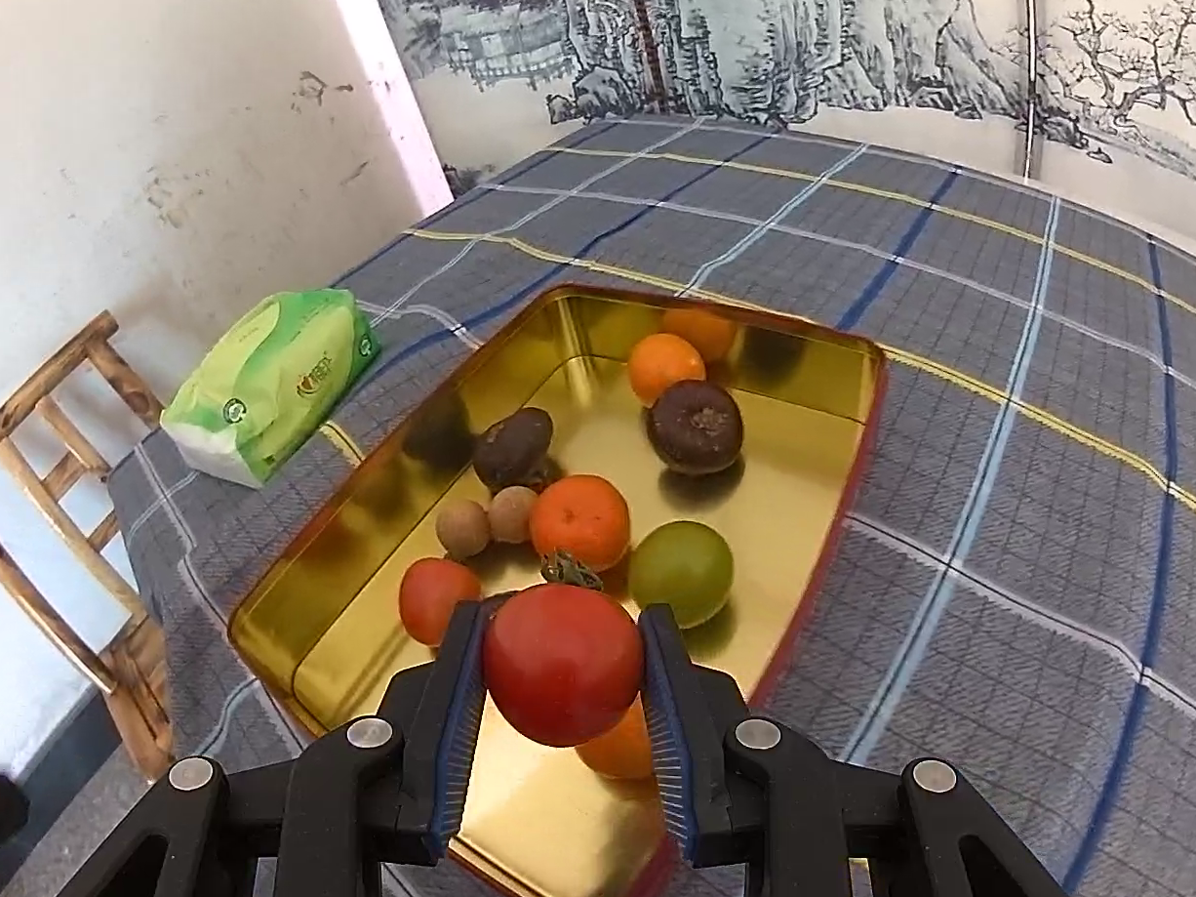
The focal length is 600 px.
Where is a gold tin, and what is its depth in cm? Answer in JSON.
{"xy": [324, 573], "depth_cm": 23.5}
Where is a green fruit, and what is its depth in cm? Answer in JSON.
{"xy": [682, 573], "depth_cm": 19.4}
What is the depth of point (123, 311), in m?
0.764
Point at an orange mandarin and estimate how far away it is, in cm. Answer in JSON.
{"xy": [582, 521], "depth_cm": 22.0}
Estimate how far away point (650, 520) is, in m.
0.252
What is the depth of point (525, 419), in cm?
26.6
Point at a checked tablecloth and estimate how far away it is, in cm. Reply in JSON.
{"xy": [1046, 485], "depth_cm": 20.4}
